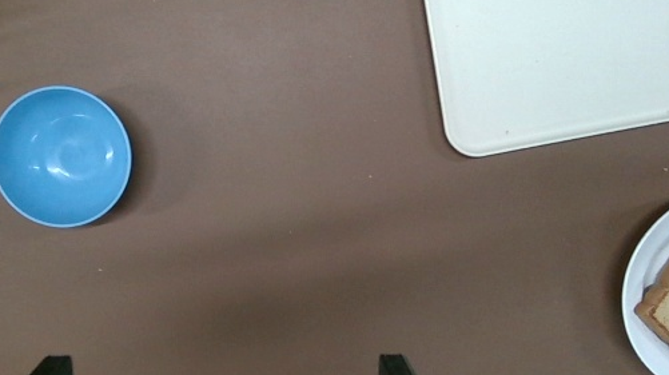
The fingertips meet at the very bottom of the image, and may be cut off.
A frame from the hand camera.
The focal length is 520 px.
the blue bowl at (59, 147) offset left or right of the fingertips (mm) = left: 194
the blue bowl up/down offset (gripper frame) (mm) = up: 53
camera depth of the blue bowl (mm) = 523
